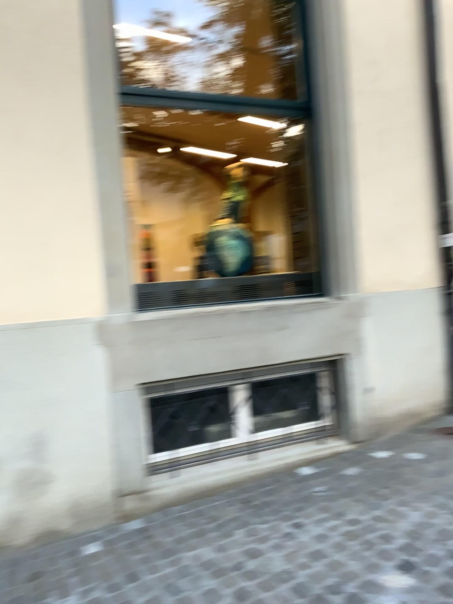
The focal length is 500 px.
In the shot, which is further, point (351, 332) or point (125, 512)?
point (351, 332)

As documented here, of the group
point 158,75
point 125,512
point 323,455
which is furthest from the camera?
point 323,455

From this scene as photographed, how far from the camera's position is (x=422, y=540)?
232 cm

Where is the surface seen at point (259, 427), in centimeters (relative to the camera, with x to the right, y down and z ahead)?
(23, 87, 334)

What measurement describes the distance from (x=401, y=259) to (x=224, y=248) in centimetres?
127

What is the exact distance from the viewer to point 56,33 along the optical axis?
2760 millimetres

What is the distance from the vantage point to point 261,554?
235 cm

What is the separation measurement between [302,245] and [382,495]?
182 cm

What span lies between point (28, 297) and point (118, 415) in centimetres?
82

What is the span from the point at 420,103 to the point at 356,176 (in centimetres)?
84

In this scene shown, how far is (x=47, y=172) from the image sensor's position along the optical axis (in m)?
2.74

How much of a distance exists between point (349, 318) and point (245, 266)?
31.9 inches

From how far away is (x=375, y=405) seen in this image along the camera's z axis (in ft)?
11.4

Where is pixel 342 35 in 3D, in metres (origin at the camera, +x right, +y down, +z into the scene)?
(0.79, -1.77, 3.43)

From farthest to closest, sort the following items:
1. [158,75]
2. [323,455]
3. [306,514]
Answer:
[323,455] → [158,75] → [306,514]

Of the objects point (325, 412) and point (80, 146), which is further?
point (325, 412)

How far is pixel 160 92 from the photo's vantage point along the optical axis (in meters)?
3.09

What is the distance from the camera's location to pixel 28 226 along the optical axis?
2.70 m

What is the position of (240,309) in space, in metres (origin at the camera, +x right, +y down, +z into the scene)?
(0.09, 0.09, 3.15)

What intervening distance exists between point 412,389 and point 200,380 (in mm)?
1607

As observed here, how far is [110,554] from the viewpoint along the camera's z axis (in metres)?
2.54

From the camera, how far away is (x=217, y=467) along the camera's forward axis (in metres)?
3.13
